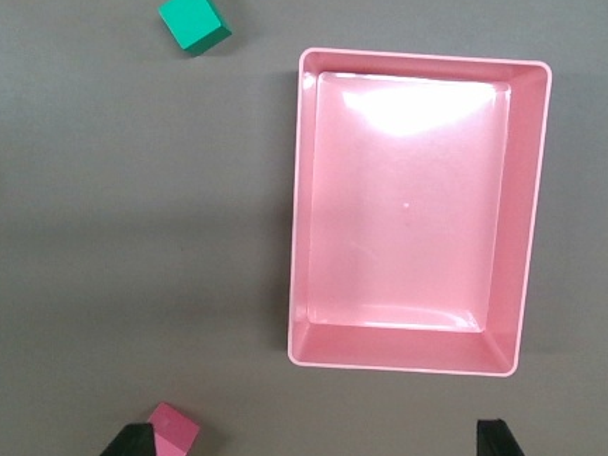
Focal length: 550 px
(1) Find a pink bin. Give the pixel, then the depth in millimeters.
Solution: (x=406, y=355), 589 mm
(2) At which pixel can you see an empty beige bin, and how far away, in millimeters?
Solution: Not in this picture
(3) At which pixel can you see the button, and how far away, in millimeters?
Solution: Can't see any button
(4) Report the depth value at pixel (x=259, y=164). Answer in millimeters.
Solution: 640 mm
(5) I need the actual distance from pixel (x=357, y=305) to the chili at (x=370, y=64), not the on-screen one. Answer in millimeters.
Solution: Not visible
